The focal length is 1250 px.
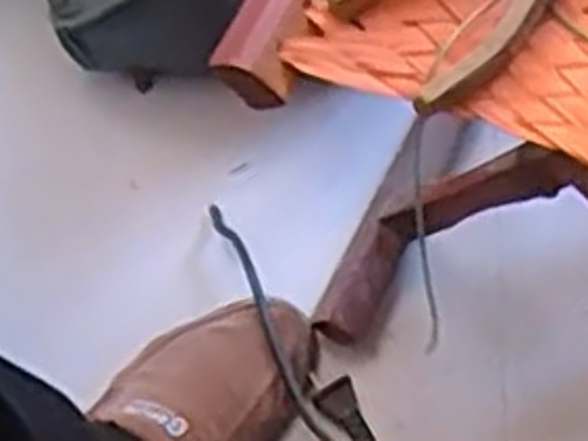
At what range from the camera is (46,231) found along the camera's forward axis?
89.4cm

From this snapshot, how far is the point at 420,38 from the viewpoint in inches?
22.29

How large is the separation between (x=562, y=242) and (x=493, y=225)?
44 mm

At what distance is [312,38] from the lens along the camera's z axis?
1.825 feet

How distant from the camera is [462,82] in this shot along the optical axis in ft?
1.764

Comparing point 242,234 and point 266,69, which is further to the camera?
point 242,234

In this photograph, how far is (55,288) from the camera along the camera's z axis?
0.886m

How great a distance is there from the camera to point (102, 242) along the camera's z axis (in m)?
0.880

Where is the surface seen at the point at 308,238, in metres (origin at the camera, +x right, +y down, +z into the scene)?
(0.010, 0.011, 0.820)

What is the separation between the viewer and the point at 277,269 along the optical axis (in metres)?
0.812

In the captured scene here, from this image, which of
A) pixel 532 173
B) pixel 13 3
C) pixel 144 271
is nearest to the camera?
pixel 532 173

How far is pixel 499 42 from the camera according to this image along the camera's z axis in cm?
54.6

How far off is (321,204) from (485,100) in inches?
11.78

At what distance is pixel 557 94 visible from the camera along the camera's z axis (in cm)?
53.5

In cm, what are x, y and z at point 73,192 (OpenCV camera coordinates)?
(-15.1, -2.0, 89.4)

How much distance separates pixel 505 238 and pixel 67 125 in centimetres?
33.3

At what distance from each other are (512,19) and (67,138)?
0.443 m

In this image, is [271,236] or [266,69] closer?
[266,69]

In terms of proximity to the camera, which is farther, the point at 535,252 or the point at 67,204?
the point at 67,204

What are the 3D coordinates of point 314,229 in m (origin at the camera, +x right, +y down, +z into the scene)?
(0.014, 0.006, 0.822)

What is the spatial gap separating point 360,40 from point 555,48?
0.088 metres

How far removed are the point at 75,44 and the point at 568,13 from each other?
0.450 metres

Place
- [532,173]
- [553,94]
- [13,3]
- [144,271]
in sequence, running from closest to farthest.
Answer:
1. [553,94]
2. [532,173]
3. [144,271]
4. [13,3]
